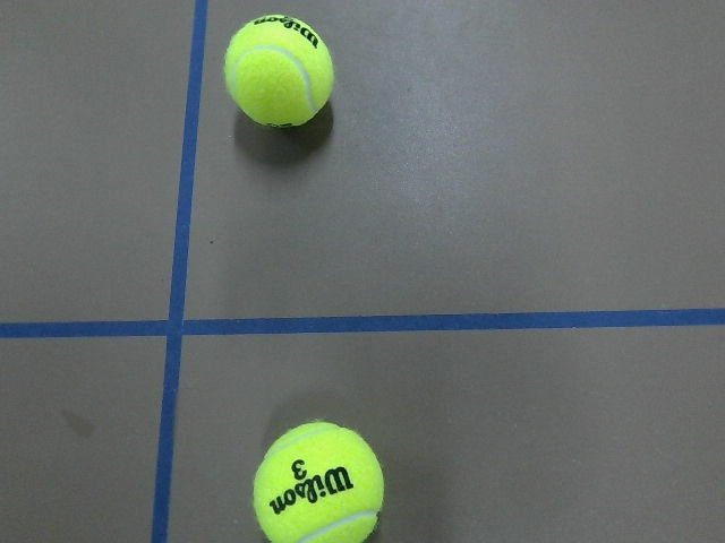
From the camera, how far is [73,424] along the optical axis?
334 mm

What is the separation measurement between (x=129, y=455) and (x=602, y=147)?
1.204ft

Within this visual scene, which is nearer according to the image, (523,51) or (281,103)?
(281,103)

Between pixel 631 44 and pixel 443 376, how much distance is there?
26.7 centimetres

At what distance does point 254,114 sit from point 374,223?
10.4 centimetres

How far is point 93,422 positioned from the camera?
0.334 metres

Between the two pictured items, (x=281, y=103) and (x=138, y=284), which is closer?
(x=281, y=103)

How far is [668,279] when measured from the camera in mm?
330

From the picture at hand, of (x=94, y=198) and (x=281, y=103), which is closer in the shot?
(x=281, y=103)

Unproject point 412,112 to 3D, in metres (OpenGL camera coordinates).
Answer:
(0.035, 0.110, -0.365)

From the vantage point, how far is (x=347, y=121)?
0.367 metres

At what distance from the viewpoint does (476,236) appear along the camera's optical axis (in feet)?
1.128

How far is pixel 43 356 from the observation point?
1.132ft

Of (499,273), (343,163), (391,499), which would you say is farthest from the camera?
(343,163)

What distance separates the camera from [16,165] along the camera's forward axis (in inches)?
14.85

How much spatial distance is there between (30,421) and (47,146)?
19.3cm

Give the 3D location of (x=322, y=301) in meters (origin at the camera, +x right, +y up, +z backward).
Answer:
(-0.026, -0.021, -0.341)

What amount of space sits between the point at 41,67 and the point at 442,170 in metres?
0.312

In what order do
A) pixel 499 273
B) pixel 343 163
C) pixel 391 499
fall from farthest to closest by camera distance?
1. pixel 343 163
2. pixel 499 273
3. pixel 391 499

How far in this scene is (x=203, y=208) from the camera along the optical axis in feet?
1.182

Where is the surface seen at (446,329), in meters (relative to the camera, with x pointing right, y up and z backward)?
(0.053, -0.038, -0.332)

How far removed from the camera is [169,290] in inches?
13.76

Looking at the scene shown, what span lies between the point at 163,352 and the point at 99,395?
49 millimetres
